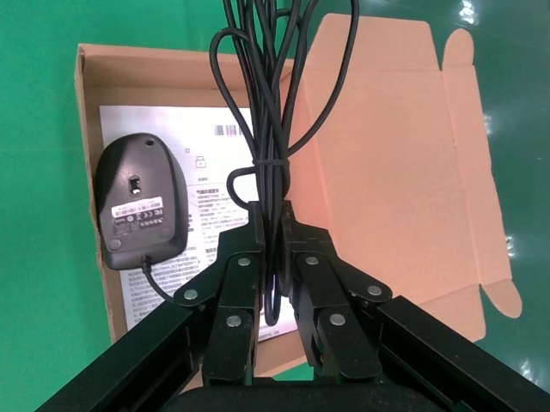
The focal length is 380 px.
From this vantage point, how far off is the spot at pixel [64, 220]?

260mm

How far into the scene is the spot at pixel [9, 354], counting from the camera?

231mm

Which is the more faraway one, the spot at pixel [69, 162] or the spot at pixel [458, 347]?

the spot at pixel [69, 162]

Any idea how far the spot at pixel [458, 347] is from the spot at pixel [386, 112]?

299mm

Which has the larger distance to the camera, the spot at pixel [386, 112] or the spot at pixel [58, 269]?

the spot at pixel [386, 112]

